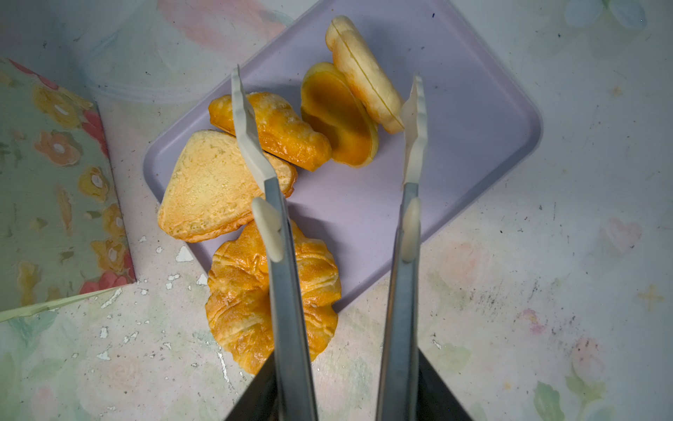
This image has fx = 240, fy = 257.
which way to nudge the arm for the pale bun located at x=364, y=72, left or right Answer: Right
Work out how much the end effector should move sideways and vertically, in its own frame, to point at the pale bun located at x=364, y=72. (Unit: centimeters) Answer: Right: 2 centimeters / up: 10 centimeters
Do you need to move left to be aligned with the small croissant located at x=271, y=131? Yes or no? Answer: Yes
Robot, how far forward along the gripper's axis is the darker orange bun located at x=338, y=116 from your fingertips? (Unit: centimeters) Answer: About 17 centimeters
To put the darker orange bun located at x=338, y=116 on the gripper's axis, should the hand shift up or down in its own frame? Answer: Up
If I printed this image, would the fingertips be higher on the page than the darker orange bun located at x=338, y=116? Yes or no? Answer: No
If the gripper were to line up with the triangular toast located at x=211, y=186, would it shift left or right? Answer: Left
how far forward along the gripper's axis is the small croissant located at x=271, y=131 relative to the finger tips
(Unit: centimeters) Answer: About 15 centimeters
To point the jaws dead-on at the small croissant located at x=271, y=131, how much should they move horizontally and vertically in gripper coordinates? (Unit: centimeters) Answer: Left: 6 centimeters / up: 6 centimeters
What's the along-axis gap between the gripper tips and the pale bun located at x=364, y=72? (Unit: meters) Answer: About 0.14 meters
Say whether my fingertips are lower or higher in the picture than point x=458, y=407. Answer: Higher
